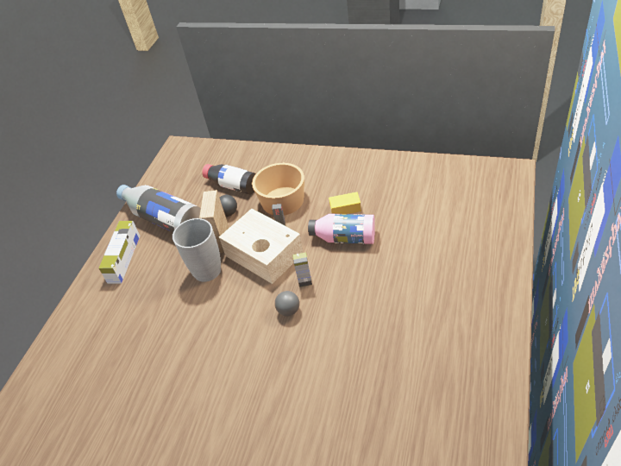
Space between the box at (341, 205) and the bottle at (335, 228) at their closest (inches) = 1.1
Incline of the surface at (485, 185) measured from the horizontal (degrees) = 0
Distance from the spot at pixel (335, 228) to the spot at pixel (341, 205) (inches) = 3.2
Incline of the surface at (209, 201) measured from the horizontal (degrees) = 0
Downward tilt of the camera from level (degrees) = 46
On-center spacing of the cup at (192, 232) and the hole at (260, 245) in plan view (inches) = 4.3
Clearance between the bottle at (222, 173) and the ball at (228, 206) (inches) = 1.1
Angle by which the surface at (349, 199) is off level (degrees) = 2
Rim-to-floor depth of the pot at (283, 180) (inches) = 2.1
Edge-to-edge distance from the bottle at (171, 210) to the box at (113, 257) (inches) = 1.0
